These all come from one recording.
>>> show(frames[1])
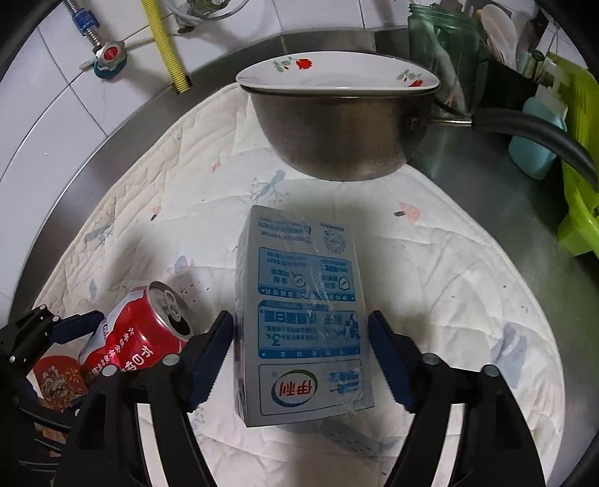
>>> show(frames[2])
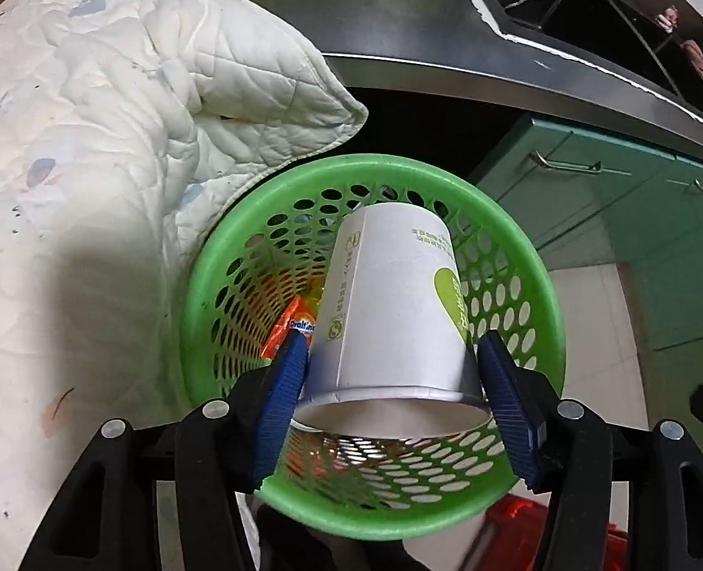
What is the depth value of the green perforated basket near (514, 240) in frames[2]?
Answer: 27.0 cm
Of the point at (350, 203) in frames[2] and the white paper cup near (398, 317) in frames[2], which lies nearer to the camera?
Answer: The white paper cup near (398, 317) in frames[2]
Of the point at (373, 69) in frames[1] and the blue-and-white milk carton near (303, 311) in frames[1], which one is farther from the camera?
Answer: The point at (373, 69) in frames[1]
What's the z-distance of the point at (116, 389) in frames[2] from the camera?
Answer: 13.4 cm
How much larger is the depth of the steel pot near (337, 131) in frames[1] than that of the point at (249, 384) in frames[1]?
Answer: 6.9 cm
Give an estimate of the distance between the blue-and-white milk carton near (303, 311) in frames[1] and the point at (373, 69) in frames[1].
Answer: 25.9 cm
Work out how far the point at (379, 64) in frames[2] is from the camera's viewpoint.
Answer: 22.4 cm
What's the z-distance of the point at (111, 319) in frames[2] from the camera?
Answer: 14.1 cm
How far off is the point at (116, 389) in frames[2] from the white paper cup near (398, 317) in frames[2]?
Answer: 12.6 cm
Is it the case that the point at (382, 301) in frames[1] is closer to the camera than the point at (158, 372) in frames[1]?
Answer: No
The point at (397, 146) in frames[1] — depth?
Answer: 16.3 cm
